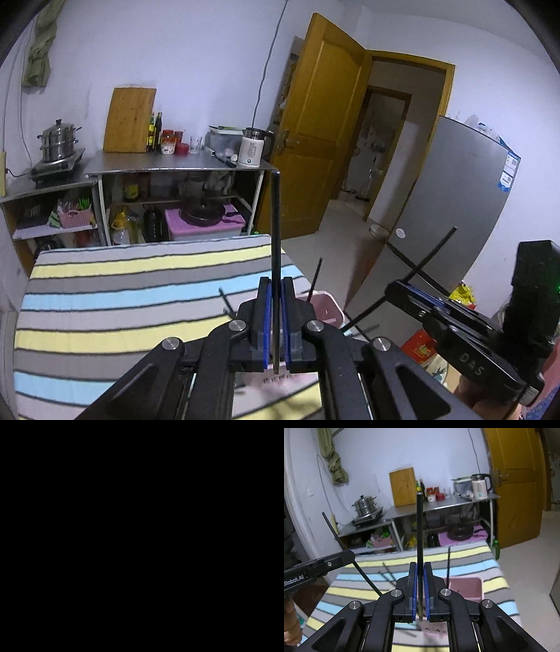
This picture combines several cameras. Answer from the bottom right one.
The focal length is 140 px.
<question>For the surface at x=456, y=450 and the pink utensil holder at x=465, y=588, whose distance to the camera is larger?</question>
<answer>surface at x=456, y=450</answer>
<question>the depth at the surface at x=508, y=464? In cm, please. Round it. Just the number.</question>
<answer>105</answer>
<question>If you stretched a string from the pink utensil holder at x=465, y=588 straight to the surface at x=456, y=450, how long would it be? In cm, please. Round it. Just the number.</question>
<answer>160</answer>
